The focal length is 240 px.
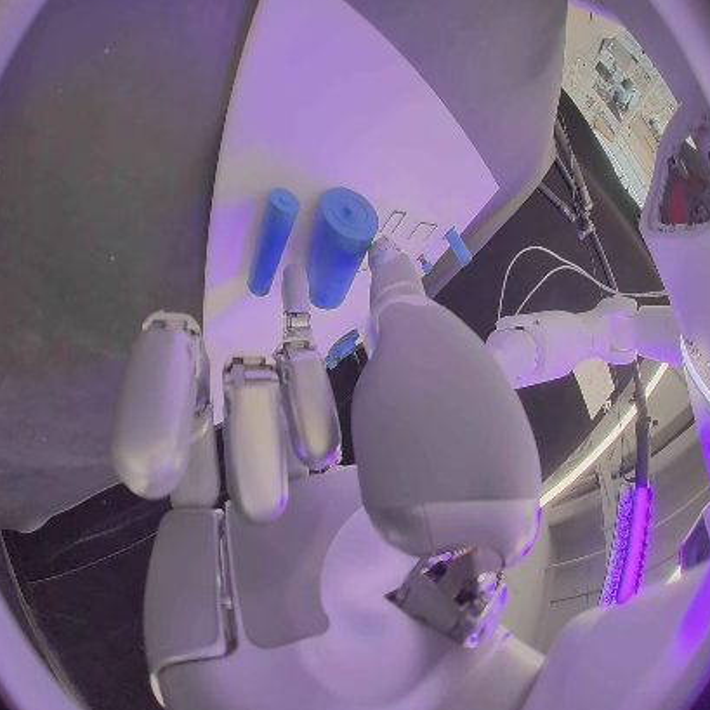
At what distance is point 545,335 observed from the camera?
351 mm

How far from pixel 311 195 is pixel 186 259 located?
69mm

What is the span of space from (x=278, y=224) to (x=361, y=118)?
0.185 ft

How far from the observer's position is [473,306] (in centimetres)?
75.4

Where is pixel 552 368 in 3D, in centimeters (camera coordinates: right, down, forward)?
(37.2, 2.8, 35.2)

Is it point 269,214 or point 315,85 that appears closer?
point 315,85

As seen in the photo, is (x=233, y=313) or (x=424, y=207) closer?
(x=233, y=313)

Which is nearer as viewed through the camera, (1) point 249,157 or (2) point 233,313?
(1) point 249,157

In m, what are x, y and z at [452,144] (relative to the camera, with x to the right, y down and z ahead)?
(0.075, -0.125, 0.140)

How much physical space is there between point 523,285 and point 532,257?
0.265ft

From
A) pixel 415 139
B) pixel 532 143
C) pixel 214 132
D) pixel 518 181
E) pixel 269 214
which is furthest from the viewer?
pixel 518 181

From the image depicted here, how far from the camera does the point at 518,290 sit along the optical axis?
66.7 cm

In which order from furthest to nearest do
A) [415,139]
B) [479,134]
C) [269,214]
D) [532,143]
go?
1. [532,143]
2. [479,134]
3. [415,139]
4. [269,214]

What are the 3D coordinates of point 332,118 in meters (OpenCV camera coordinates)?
(-0.009, -0.080, 0.079)

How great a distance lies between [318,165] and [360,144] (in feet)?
0.08

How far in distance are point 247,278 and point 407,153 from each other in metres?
0.12

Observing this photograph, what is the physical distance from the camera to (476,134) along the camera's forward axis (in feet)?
0.48

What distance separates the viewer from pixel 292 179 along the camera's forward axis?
9.4 centimetres

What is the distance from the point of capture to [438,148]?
13.5cm

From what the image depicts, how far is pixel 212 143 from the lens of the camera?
63 mm

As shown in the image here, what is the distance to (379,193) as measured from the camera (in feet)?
0.45

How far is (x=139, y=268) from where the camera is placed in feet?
0.25

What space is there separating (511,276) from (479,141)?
658mm
